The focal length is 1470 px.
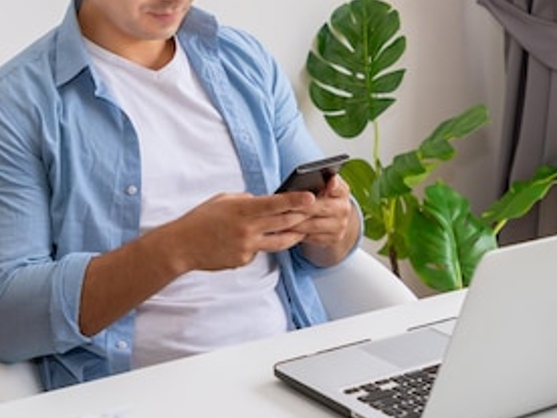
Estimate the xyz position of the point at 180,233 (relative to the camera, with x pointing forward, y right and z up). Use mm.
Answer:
(1892, -126, -31)

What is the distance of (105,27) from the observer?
7.15 feet

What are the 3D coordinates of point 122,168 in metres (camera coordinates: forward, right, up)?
(2.13, -0.23, 0.06)

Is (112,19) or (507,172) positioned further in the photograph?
(507,172)

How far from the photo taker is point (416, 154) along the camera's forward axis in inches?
120

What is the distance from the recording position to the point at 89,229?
6.93 feet

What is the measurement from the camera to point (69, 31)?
2142 millimetres

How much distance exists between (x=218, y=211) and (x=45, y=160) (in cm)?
35

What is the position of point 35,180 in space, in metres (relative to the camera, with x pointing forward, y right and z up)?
(2.07, -0.34, 0.04)

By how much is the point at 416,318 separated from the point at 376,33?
124 cm

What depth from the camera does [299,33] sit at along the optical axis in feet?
10.3

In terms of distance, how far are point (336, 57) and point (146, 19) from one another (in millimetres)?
1047

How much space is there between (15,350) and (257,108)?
22.8 inches

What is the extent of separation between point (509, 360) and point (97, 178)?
79 cm

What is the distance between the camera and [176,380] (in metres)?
1.75

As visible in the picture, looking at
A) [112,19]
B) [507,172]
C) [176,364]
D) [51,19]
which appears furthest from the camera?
[507,172]

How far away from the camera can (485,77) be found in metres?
3.50

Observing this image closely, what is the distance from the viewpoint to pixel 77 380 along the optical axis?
206cm

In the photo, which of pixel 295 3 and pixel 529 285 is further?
pixel 295 3

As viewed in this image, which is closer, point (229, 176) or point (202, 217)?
point (202, 217)

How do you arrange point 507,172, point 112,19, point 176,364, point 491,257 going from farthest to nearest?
1. point 507,172
2. point 112,19
3. point 176,364
4. point 491,257

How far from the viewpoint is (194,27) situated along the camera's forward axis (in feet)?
7.56

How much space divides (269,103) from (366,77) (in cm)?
79
